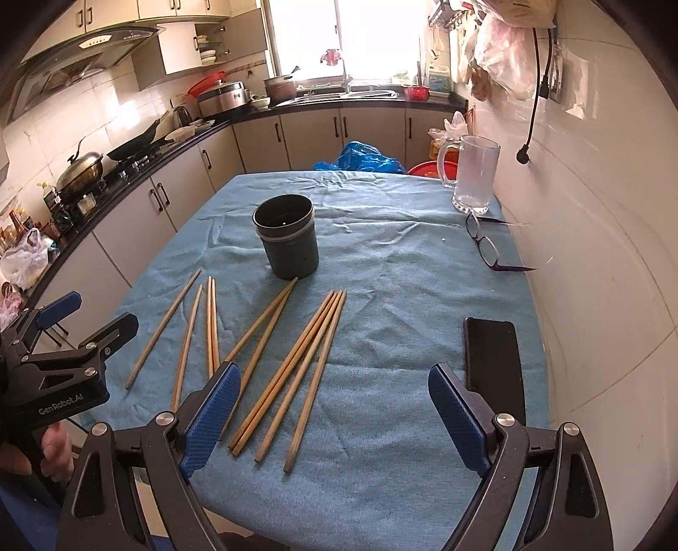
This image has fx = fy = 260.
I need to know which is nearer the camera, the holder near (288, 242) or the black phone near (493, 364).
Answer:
the black phone
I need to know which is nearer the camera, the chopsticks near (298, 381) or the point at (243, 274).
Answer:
the chopsticks near (298, 381)
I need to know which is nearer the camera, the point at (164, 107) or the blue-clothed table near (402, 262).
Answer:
the blue-clothed table near (402, 262)
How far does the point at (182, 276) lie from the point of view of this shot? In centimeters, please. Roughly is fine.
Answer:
around 41 cm
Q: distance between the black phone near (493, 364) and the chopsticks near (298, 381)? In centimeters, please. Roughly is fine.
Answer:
around 22 cm
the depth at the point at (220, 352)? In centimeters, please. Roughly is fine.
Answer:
around 31 cm
